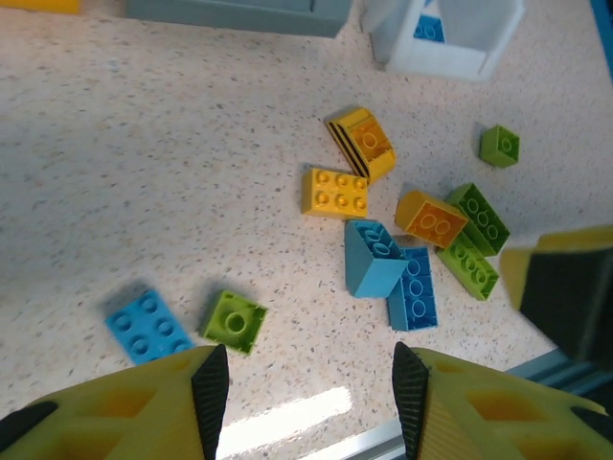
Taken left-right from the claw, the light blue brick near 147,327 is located ninety-four millimetres to the left.
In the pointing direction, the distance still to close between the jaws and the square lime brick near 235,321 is one hundred thirteen millimetres.
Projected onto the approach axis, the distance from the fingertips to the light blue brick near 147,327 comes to ninety-four millimetres.
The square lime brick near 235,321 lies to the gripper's left.
